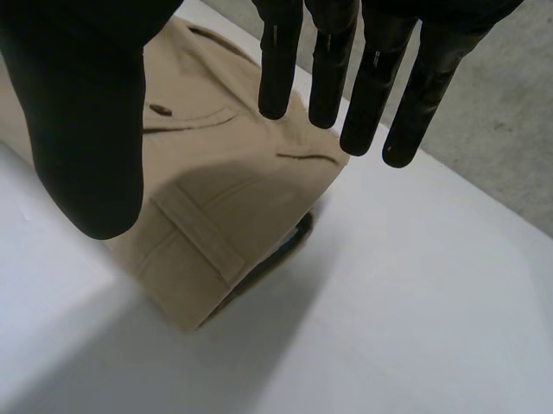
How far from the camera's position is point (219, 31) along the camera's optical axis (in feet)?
2.09

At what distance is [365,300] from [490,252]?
26.9 cm

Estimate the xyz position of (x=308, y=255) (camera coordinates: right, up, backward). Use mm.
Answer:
(26, -39, -259)

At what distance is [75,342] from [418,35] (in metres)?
0.67

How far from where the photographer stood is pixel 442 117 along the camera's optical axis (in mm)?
624

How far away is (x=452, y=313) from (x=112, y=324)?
264 millimetres

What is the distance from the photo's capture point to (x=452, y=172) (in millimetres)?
639

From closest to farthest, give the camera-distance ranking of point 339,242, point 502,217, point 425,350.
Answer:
point 425,350
point 339,242
point 502,217

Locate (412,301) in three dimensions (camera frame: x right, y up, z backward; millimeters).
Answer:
(113, -79, -275)

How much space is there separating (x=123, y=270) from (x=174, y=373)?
0.06 meters

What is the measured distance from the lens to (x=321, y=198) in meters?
0.33

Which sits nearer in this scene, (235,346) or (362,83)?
(362,83)

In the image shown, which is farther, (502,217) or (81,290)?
(502,217)

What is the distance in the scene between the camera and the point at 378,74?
0.13m

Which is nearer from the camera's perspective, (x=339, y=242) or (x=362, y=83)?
(x=362, y=83)

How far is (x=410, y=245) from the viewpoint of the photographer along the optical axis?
0.34 m

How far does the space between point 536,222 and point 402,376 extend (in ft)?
1.88

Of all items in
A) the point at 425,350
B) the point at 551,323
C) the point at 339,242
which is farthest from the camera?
the point at 551,323

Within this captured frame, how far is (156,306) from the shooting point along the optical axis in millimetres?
172

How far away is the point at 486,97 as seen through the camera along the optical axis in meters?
0.58

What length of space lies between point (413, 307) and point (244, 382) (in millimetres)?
163

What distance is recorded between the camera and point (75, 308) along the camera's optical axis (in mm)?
155

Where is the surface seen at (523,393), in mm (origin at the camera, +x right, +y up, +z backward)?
(186, -141, -251)
